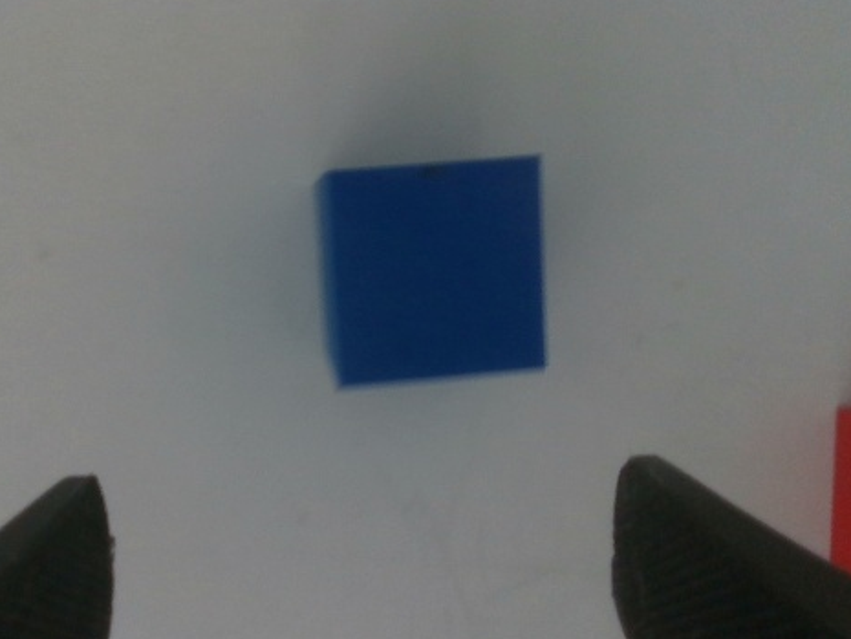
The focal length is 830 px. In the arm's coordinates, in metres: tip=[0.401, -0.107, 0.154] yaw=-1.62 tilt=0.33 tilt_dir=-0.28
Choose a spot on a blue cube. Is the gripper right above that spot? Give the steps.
Blue cube: at (432, 268)
Going straight down, the gripper lands at: (328, 393)
Gap right in the image ≈ 0.023 m
Gap up in the image ≈ 0.036 m
Image right, in the arm's axes = (cos(yaw), sin(yaw)) = (cos(-1.62), sin(-1.62)) = (-0.049, -0.999)
Image up, in the arm's axes = (-sin(yaw), cos(yaw)) = (0.999, -0.049)
Move = gap right * image right + gap up * image up = 0.023 * (-0.049, -0.999) + 0.036 * (0.999, -0.049) = (0.035, -0.025) m
Goal = tip + move = (0.401, -0.107) + (0.035, -0.025) = (0.436, -0.132) m
Distance to move = sqrt(0.035^2 + (-0.025)^2) = 0.043 m
Lined up (within 0.02 m)? 0.043 >= 0.02, so no
